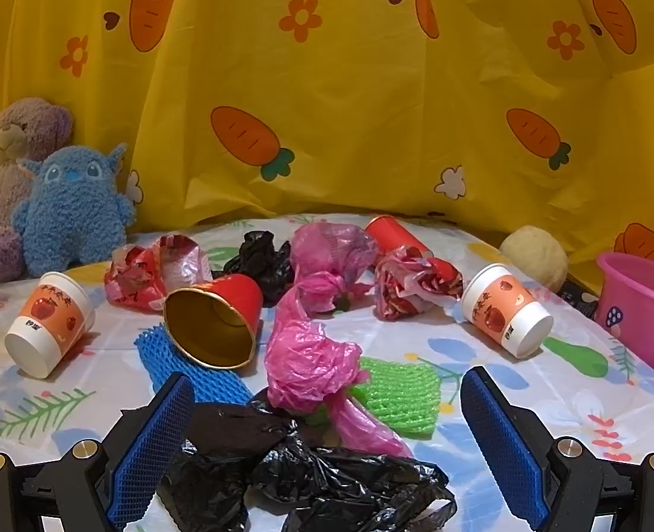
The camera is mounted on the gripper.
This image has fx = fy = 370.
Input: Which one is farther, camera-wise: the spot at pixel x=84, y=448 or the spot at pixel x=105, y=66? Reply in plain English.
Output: The spot at pixel x=105, y=66 is the farther one.
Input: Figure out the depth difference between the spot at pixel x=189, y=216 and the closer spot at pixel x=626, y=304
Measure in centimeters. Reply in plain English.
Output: Around 21.9 centimetres, I think.
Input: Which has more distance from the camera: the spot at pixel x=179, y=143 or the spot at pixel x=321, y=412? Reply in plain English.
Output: It's the spot at pixel x=179, y=143.
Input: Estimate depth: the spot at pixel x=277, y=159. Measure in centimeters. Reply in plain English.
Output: Estimated at 61.3 centimetres.
